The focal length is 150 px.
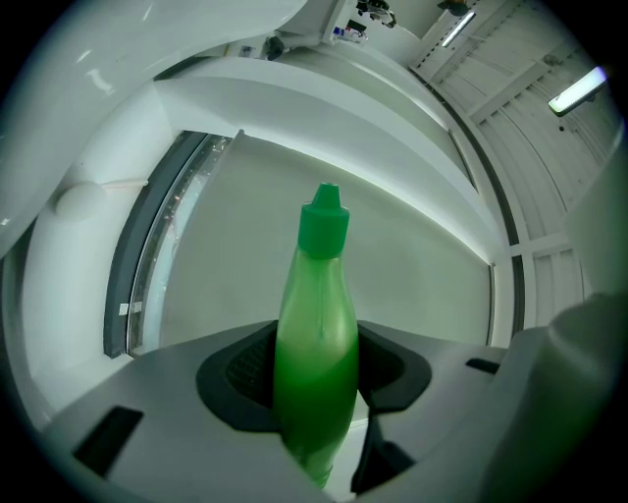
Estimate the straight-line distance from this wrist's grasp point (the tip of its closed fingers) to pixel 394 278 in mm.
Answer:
281

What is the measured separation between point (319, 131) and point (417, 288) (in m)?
0.514

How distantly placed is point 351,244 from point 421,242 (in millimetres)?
244

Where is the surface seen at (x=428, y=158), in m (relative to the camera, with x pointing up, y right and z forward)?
(0.312, 0.396, 0.384)

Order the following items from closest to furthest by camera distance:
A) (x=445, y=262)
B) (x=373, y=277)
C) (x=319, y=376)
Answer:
1. (x=319, y=376)
2. (x=373, y=277)
3. (x=445, y=262)

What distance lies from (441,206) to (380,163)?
1.061ft

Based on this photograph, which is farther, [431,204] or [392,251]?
[431,204]

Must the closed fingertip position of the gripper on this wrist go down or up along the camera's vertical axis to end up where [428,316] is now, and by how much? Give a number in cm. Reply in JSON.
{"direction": "down", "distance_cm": 12.9}

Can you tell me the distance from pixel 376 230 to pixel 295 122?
0.380 m

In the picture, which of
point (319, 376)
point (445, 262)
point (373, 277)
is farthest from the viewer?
point (445, 262)

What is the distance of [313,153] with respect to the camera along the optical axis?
36.2 cm

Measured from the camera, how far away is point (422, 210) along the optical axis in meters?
0.417

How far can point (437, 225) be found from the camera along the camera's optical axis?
1.396ft

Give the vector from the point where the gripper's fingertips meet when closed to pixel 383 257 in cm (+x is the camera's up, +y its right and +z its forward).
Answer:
(3.5, 15.5, 21.4)

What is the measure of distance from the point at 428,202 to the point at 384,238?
0.304 m

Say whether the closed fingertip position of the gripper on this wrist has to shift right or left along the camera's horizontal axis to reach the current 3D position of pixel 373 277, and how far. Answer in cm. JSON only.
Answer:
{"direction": "right", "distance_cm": 12.3}

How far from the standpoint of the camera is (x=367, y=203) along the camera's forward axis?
35.1 cm

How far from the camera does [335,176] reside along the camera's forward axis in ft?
1.146

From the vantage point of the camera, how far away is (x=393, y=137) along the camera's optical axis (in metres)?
0.356

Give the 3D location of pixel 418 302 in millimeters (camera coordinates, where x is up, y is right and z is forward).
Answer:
(-135, 274, 325)

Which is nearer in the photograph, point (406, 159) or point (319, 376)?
point (319, 376)

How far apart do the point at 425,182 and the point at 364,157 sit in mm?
265

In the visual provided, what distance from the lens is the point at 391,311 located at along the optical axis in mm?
296

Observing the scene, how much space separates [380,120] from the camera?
1.054 feet

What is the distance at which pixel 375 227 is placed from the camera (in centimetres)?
33.9

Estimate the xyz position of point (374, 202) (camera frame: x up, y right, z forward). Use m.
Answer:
(0.122, 0.160, 0.358)

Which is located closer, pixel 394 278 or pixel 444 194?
pixel 394 278
